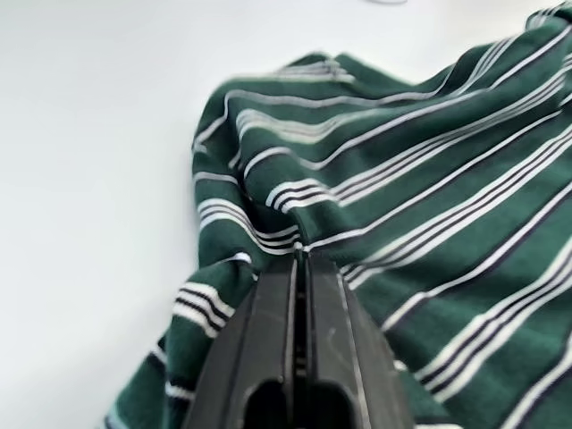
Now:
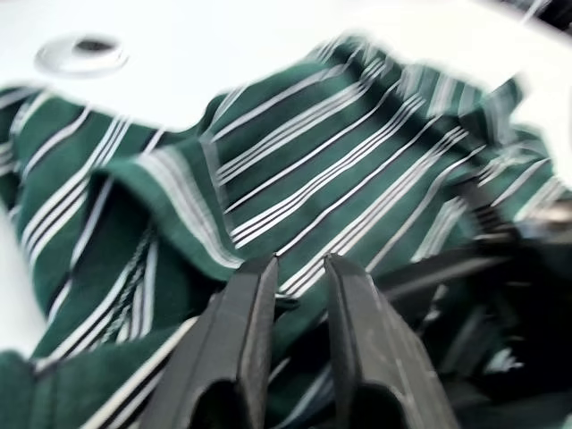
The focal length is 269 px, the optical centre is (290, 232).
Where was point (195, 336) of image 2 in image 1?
on the gripper
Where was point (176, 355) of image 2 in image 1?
on the gripper
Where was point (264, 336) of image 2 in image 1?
on the gripper
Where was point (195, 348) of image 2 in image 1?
on the gripper
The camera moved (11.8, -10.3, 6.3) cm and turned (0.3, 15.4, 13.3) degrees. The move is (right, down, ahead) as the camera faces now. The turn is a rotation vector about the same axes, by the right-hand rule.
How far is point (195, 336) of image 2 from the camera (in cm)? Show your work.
In image 1: it moves with the camera, so can't triangulate
Depth ≈ 6.0 cm
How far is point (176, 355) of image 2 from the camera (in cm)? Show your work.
In image 1: it moves with the camera, so can't triangulate
Depth ≈ 5.8 cm
